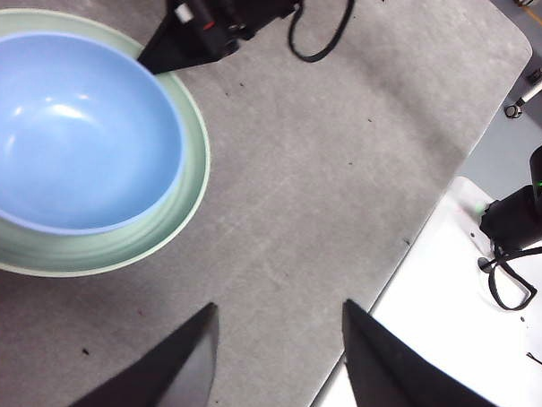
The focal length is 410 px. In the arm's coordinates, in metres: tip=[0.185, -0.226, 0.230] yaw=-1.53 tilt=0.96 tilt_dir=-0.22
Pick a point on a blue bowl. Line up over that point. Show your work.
Blue bowl: pixel (87, 138)
Going straight down, the gripper lands at: (186, 403)
Gap right in the image ≈ -0.102 m
Gap up in the image ≈ 0.175 m
Image right, in the arm's axes = (cos(yaw), sin(yaw)) = (cos(-1.53), sin(-1.53)) = (0.041, -0.999)
Image up, in the arm's axes = (-sin(yaw), cos(yaw)) = (0.999, 0.041)
Move = gap right · image right + gap up · image up = -0.102 · (0.041, -0.999) + 0.175 · (0.999, 0.041) = (0.171, 0.109) m
Target = tip + move = (0.185, -0.226) + (0.171, 0.109) = (0.356, -0.117) m
Distance to move = √(0.171² + 0.109²) = 0.203 m
Lined up before moving (within 0.02 m)? 0.203 ≥ 0.02, so no
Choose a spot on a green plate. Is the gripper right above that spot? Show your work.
Green plate: pixel (21, 250)
Going straight down, the gripper lands at: (186, 403)
Gap right in the image ≈ -0.120 m
Gap up in the image ≈ 0.079 m
Image right, in the arm's axes = (cos(yaw), sin(yaw)) = (cos(-1.53), sin(-1.53)) = (0.041, -0.999)
Image up, in the arm's axes = (-sin(yaw), cos(yaw)) = (0.999, 0.041)
Move = gap right · image right + gap up · image up = -0.120 · (0.041, -0.999) + 0.079 · (0.999, 0.041) = (0.074, 0.123) m
Target = tip + move = (0.185, -0.226) + (0.074, 0.123) = (0.259, -0.103) m
Distance to move = √(0.074² + 0.123²) = 0.144 m
Lined up (within 0.02 m)? 0.144 ≥ 0.02, so no
